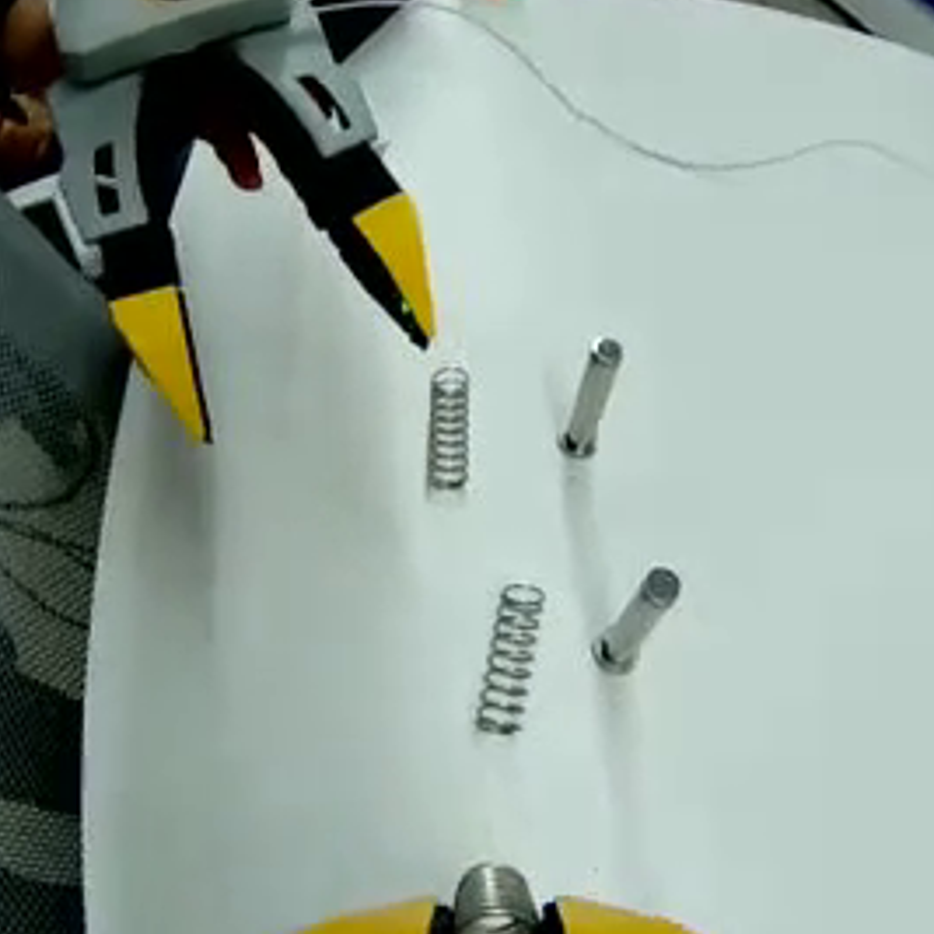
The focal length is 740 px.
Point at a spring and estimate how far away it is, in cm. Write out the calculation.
Pixel: (512, 652)
Endpoints: (496, 734), (525, 586)
Span in pixels = √((525 − 496)² + (734 − 586)²) = 151 px
Physical span ≈ 5.4 cm
Distance = focal length × physical span ÷ span in pixels = 740 × 5.4 ÷ 151 = 26.5 cm
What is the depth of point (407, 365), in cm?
31.2
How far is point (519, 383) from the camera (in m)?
0.312
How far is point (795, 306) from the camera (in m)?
0.358
